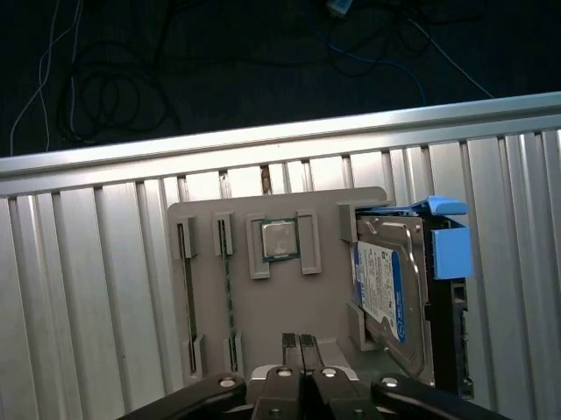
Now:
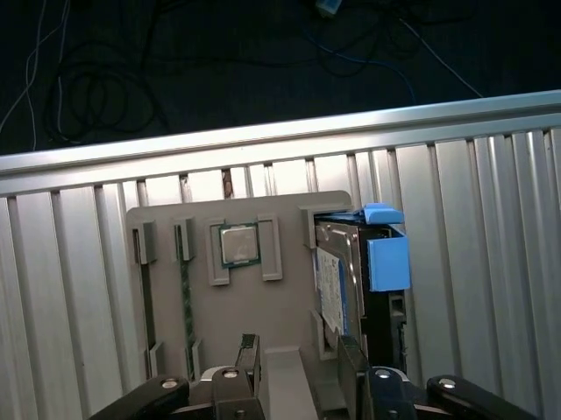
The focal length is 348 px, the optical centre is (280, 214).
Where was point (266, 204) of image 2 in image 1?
[305, 199]
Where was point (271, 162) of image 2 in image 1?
[308, 158]
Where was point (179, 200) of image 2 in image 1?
[219, 196]
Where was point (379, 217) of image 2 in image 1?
[445, 208]
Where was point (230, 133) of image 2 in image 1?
[269, 130]
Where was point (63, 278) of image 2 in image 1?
[105, 272]
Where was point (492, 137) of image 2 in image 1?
[522, 135]
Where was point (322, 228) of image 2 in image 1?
[366, 222]
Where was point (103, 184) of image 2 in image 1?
[145, 180]
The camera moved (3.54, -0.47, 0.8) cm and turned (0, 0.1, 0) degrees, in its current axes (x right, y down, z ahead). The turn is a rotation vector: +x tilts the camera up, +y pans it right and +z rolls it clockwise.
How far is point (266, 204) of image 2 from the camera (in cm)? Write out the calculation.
Same point in image 1: (305, 199)
Lens distortion: small
Without the rotation = (305, 199) rotated by (0, -0.1, 0) degrees = (304, 199)
Parallax in x = 304 - 266 = 38 px
Pixels from centre = 304 - 280 = 24 px
Depth = (focal length · move right - pixels from centre · move ahead) / parallax = (348 · 3.54 - 24 · 0.8) / 38 = (1231.92 - 19.2) / 38 = 1212.72 / 38 = 31.9 cm
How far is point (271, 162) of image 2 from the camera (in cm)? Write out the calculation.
Same point in image 1: (308, 158)
Lens distortion: small
Without the rotation = (308, 158) rotated by (0, -0.1, 0) degrees = (307, 158)
Parallax in x = 307 - 271 = 36 px
Pixels from centre = 307 - 280 = 27 px
Depth = (focal length · move right - pixels from centre · move ahead) / parallax = (348 · 3.54 - 27 · 0.8) / 36 = (1231.92 - 21.6) / 36 = 1210.32 / 36 = 33.6 cm
